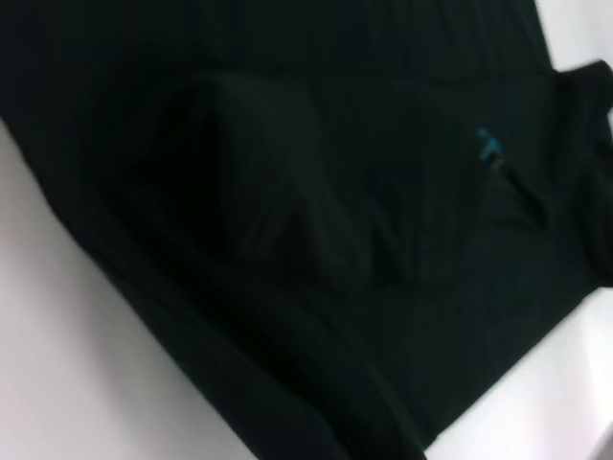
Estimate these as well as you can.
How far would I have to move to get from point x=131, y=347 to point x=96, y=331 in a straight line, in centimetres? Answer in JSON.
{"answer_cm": 1.4}

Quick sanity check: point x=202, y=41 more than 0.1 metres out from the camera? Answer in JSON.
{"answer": true}

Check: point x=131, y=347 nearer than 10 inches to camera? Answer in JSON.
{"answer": true}

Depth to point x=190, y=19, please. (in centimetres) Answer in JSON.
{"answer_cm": 23.7}

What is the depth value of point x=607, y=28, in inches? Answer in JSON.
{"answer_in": 29.3}

